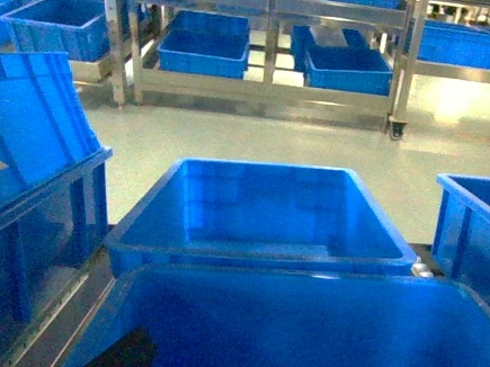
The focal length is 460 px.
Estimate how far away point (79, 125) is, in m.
0.724
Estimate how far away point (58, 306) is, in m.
0.626
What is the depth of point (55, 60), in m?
0.683
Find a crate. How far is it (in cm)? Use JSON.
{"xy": [211, 212], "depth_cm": 86.0}
